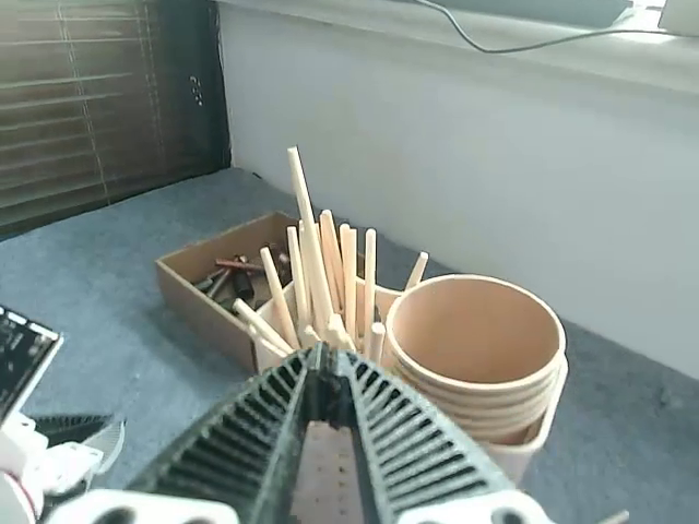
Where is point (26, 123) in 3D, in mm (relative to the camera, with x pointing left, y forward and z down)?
(392, 577, -162)

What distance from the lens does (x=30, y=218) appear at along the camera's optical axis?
62.3 centimetres

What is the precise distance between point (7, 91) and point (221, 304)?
358 millimetres

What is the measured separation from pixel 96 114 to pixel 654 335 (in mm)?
678

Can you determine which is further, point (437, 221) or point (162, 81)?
point (162, 81)

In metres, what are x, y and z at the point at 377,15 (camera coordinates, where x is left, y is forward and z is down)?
(-0.015, 0.464, -0.232)

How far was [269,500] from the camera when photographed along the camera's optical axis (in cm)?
8.1

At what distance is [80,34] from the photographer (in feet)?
1.893

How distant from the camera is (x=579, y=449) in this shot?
0.376 metres

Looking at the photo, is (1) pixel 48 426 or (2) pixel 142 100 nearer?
(1) pixel 48 426

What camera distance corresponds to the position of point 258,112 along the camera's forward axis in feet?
2.252

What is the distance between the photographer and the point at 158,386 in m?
0.403

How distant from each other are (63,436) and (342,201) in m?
0.444

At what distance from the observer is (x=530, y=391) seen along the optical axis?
0.184 metres

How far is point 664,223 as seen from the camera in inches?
15.75

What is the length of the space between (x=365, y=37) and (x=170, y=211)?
1.085 feet

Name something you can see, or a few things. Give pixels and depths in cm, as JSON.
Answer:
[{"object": "cups", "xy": [474, 338], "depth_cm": 25.1}]
